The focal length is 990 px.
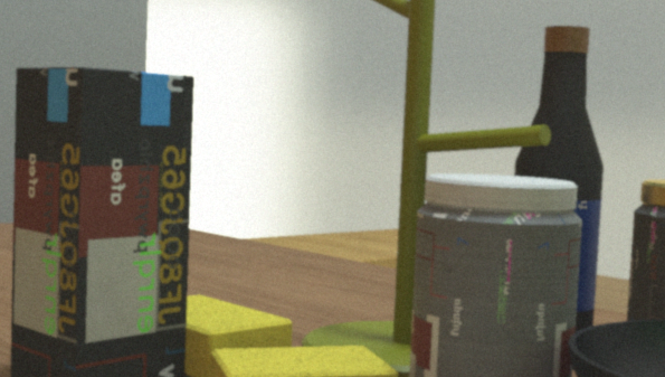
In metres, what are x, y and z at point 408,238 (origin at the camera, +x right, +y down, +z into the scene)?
(0.050, 0.033, 0.657)

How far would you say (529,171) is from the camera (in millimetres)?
669

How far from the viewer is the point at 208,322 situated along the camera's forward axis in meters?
0.593

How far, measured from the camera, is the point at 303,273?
1031 mm

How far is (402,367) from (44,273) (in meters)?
0.219

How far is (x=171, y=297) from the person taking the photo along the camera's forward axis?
1.883ft

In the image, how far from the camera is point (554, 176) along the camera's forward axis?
65.8 centimetres

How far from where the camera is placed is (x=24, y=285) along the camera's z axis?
56.5cm

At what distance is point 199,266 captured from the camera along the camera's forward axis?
3.428 feet

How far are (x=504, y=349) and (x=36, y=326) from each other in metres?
0.260

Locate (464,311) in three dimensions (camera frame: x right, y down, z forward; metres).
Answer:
(0.067, 0.063, 0.505)

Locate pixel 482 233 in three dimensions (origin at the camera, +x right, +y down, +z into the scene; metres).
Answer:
(0.076, 0.023, 0.499)

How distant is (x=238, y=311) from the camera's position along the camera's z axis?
2.067ft

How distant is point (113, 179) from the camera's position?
538 mm
